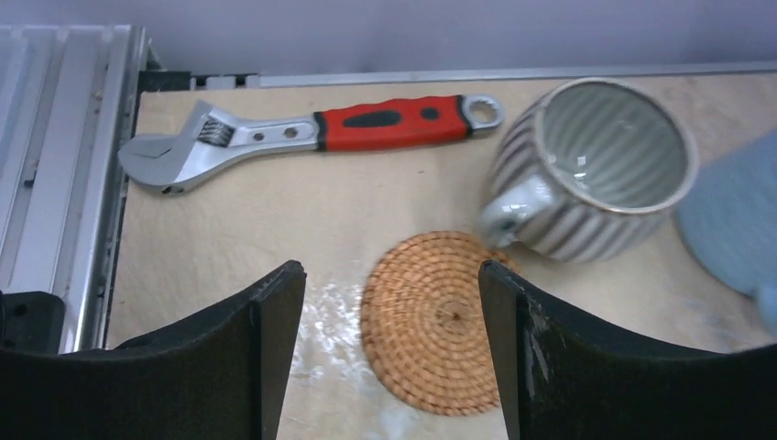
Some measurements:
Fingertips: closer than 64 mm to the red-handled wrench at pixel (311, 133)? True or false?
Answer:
False.
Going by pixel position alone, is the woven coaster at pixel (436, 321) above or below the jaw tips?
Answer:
Below.
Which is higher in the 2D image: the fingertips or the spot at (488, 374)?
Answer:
The fingertips.
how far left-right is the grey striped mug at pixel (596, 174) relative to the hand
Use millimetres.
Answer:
133 mm right.
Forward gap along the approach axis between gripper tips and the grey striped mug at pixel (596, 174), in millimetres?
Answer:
107 mm.
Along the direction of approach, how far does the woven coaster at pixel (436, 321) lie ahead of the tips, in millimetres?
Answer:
21 mm.
